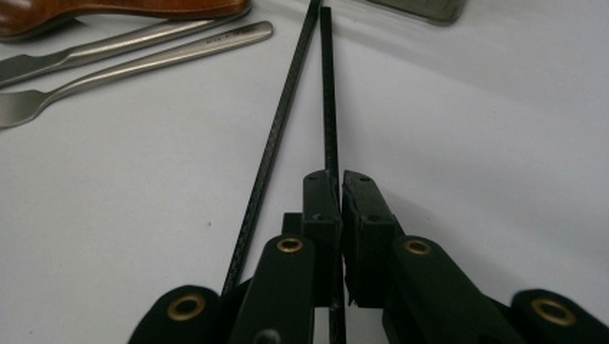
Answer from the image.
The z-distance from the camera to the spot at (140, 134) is 154 millimetres.
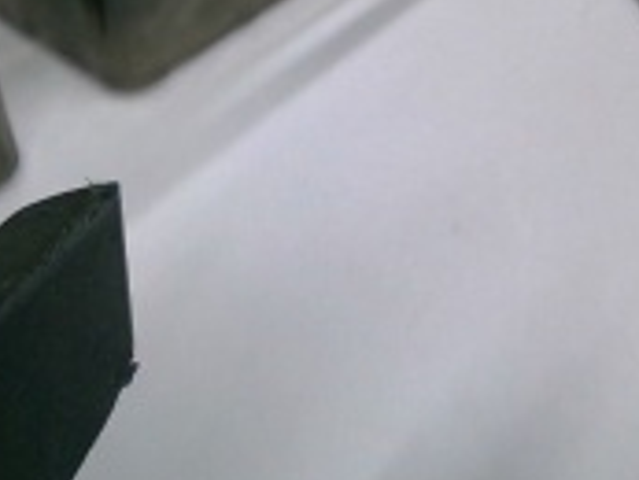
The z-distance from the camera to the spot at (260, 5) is 240 millimetres.
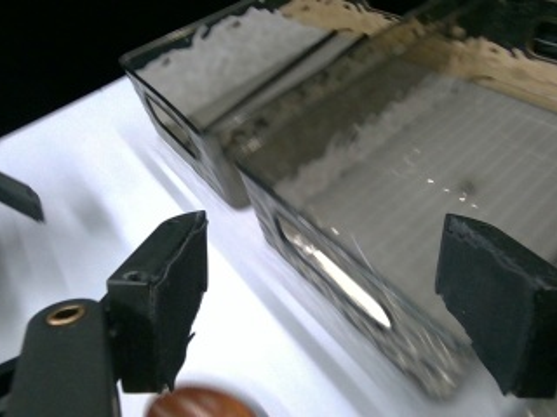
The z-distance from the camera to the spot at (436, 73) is 301 millimetres.
